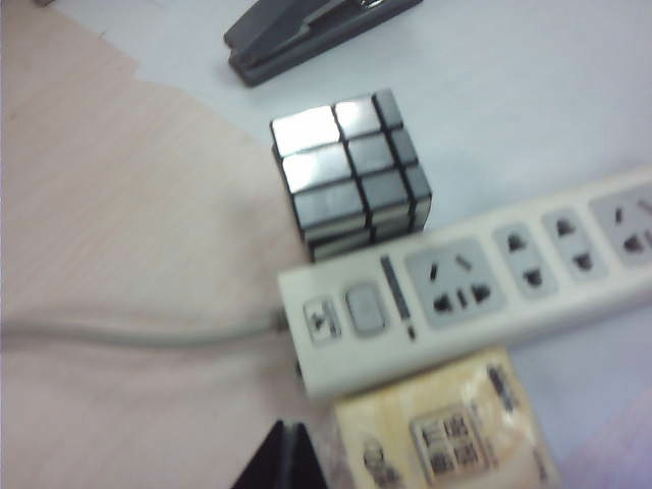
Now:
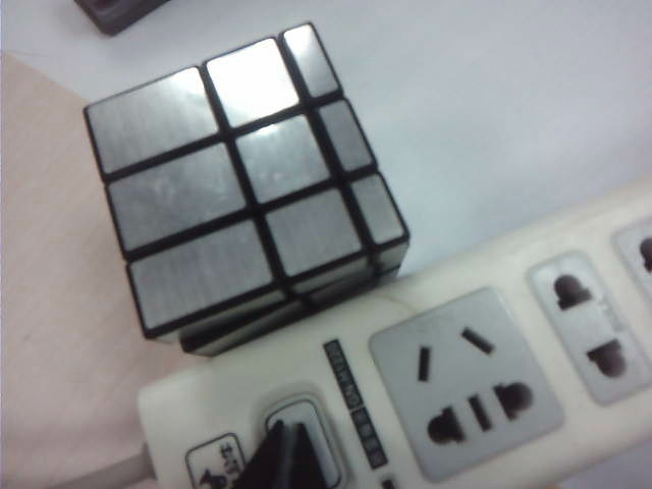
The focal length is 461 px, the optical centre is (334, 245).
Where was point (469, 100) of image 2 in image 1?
[472, 145]
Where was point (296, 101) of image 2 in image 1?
[379, 127]
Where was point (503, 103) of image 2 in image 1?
[494, 149]
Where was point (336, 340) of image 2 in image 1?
[387, 257]
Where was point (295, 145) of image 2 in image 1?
[378, 148]
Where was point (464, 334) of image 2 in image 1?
[456, 258]
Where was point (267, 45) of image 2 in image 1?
[366, 98]
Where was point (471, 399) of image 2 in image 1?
[457, 291]
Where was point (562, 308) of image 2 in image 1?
[511, 250]
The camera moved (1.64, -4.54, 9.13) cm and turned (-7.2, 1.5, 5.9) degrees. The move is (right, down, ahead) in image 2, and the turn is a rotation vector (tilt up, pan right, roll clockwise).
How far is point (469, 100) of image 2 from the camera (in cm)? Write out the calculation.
In image 1: (472, 145)
Lens distortion: small
With the camera's turn undone = (472, 145) rotated by (7.2, -1.5, -5.9) degrees = (450, 70)
Shift in y = 70 - 100 = -30 px
Pixels from centre = 70 - 245 = -175 px
Depth = (focal length * move down - pixels from centre * move ahead) / shift = (461 * (-4.54) - (-175) * 9.13) / (-30) = (-2092.94 - (-1597.75)) / (-30) = -495.19 / (-30) = 16.5 cm
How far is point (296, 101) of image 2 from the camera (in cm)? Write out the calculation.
In image 1: (379, 127)
Lens distortion: small
With the camera's turn undone = (379, 127) rotated by (7.2, -1.5, -5.9) degrees = (353, 60)
Shift in x = 353 - 296 = 57 px
Pixels from centre = 353 - 334 = 19 px
Depth = (focal length * move right - pixels from centre * move ahead) / shift = (461 * 1.64 - 19 * 9.13) / 57 = (756.04 - 173.47) / 57 = 582.57 / 57 = 10.2 cm
